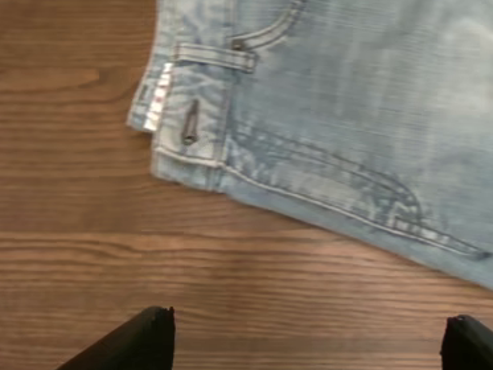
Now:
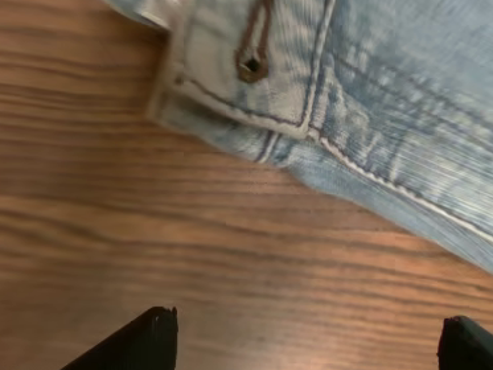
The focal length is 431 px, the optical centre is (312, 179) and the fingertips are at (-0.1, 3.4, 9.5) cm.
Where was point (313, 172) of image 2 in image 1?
[237, 191]
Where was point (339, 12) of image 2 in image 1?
[230, 111]
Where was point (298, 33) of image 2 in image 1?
[209, 122]
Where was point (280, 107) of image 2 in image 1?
[202, 153]
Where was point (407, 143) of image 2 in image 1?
[278, 165]
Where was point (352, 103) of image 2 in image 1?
[243, 149]
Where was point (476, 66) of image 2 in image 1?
[310, 123]
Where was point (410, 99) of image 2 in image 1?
[276, 144]
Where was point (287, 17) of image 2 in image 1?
[204, 116]
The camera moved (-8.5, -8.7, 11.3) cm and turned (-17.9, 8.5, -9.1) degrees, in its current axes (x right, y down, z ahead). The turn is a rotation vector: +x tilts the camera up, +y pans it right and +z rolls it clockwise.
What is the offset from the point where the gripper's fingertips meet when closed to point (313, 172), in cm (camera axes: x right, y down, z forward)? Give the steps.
Same point in image 1: (237, 191)
Lens distortion: small
Without the rotation = (237, 191) rotated by (17.9, -8.5, 9.1) degrees = (174, 32)
Shift in y = 32 − 172 = -140 px
Pixels from centre = 32 − 179 = -147 px
Depth = (focal length × move down − pixels from centre × move ahead) / shift = (431 × (-8.7) − (-147) × 11.3) / (-140) = (-3749.7 − (-1661.1)) / (-140) = -2088.6 / (-140) = 14.9 cm
Right of the camera = (x − centre x) × depth / focal length = (313 − 312) × 14.9 / 431 = 0.0 cm
Down from the camera = (y − centre y) × depth / focal length = (172 − 179) × 14.9 / 431 = -0.2 cm
Offset = (right, down, depth) − fingertips = (0.0, -0.2, 14.9) − (-0.1, 3.4, 9.5) = (0.1, -3.6, 5.4) cm
Between the fingers? no
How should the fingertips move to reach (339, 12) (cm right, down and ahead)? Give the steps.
Same point in image 1: (230, 111)
Lens distortion: small
Without the rotation = (230, 111) rotated by (17.9, -8.5, 9.1) degrees = (173, -66)
Shift in x = 173 − 339 = -166 px
Pixels from centre = 173 − 312 = -139 px
Depth = (focal length × move right − pixels from centre × move ahead) / shift = (431 × (-8.5) − (-139) × 11.3) / (-166) = (-3663.5 − (-1570.7)) / (-166) = -2092.8 / (-166) = 12.6 cm
Right of the camera = (x − centre x) × depth / focal length = (339 − 312) × 12.6 / 431 = 0.8 cm
Down from the camera = (y − centre y) × depth / focal length = (12 − 179) × 12.6 / 431 = -4.9 cm
Offset = (right, down, depth) − fingertips = (0.8, -4.9, 12.6) − (-0.1, 3.4, 9.5) = (0.9, -8.3, 3.1) cm
Between the fingers? no
